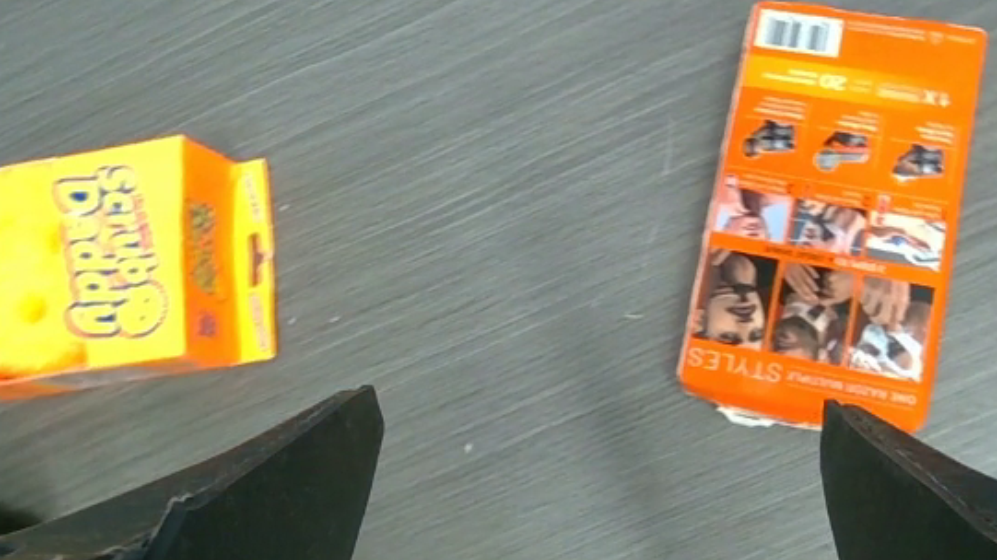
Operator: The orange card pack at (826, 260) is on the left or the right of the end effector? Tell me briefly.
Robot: Right, no doubt.
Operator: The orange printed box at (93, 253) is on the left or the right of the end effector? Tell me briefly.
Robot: Left, no doubt.
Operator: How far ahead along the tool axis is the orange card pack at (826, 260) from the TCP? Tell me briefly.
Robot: Something like 152 mm.
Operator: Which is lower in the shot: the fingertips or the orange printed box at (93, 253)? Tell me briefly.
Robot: The fingertips are lower in the shot.
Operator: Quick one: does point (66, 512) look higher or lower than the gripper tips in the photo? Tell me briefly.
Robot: Point (66, 512) is lower in the photo.
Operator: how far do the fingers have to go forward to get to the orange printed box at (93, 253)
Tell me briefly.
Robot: 170 mm more.
